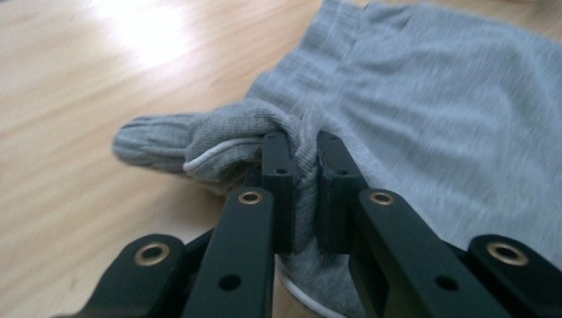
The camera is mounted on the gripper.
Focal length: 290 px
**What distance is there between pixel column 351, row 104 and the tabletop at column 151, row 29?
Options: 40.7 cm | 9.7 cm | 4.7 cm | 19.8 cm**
19.8 cm

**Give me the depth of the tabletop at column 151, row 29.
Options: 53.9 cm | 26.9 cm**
26.9 cm

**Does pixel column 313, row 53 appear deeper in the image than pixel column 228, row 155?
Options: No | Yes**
Yes

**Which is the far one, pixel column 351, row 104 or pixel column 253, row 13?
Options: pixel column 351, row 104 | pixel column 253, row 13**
pixel column 253, row 13

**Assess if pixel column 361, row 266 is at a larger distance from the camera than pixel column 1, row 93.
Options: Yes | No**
No

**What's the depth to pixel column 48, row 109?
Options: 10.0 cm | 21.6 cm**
21.6 cm

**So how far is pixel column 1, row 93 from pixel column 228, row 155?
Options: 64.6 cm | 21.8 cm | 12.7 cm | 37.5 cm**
21.8 cm

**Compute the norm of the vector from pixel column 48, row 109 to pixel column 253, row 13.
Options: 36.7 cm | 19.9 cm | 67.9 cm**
19.9 cm

